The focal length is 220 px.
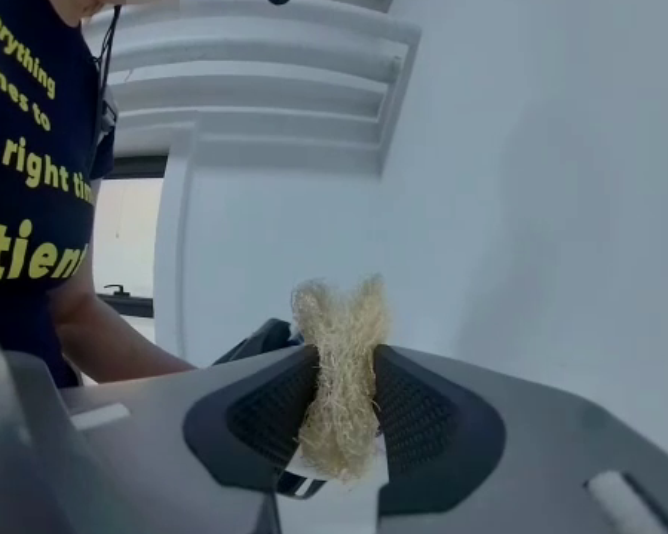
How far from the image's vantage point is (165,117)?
2.760 feet

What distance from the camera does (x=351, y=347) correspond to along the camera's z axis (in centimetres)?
11.2

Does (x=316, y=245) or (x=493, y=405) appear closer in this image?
(x=493, y=405)

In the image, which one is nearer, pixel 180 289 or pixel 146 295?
pixel 180 289

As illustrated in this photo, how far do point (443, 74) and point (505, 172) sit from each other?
42.6 cm

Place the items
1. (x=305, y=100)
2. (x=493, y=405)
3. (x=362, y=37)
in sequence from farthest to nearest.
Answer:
(x=305, y=100)
(x=362, y=37)
(x=493, y=405)

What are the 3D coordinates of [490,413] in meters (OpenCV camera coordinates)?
(0.042, 0.042, 0.049)

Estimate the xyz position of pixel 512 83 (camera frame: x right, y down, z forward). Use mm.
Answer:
(379, -381, 292)

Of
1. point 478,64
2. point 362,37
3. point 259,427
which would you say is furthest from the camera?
point 362,37

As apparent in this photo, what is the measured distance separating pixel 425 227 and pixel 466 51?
56.3 centimetres

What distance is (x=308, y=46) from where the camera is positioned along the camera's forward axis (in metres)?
0.663

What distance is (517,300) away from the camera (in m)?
0.379

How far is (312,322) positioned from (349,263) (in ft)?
3.083

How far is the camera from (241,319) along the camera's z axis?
96.7cm

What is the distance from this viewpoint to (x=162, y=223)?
0.869 metres

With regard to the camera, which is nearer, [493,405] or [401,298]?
[493,405]

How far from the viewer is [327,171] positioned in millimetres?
1038

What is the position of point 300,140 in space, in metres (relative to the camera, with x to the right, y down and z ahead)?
(-0.177, -0.634, 1.012)

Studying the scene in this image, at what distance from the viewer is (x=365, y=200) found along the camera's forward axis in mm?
1072

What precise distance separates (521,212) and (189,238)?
1.179m

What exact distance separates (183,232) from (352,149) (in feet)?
3.029

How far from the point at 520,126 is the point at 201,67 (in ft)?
4.316

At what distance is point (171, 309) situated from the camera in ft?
2.896
